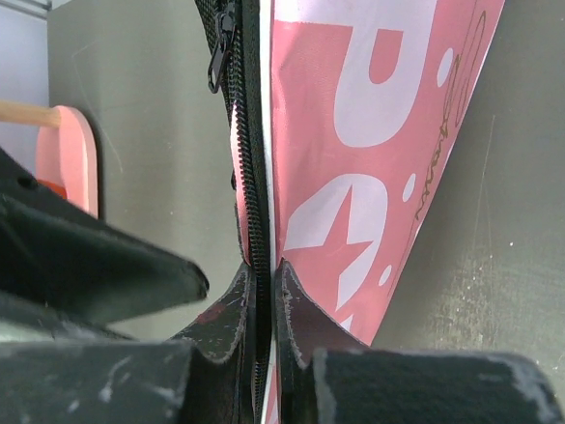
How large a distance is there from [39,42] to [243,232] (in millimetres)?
801

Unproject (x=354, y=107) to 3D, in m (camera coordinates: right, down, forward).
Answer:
(0.028, -0.040, 0.146)

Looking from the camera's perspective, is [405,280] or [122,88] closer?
[405,280]

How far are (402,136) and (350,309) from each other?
9.4cm

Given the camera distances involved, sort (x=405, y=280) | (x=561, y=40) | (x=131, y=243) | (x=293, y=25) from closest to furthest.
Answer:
(x=293, y=25) → (x=131, y=243) → (x=561, y=40) → (x=405, y=280)

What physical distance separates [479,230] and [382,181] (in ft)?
0.47

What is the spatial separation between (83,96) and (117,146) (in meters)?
0.13

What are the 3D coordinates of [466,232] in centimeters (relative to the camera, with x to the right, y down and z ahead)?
(13.8, 1.5, 28.5)

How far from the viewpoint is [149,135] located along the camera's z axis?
0.51 m

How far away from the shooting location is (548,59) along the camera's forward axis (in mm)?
251

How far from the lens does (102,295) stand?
0.478ft

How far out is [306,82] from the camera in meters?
0.12

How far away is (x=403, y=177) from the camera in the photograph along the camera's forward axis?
0.637 ft

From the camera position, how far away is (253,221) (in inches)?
4.64

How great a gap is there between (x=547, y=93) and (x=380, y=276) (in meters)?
0.17

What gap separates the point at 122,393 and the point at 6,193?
139 millimetres

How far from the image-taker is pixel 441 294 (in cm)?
29.7

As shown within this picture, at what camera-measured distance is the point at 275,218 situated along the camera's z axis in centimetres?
12.2

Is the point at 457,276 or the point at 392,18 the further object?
the point at 457,276

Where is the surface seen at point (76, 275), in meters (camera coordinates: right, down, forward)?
(-0.079, 0.025, 0.144)

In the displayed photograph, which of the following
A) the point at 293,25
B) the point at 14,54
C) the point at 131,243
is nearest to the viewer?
the point at 293,25

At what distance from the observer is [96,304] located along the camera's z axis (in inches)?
5.89
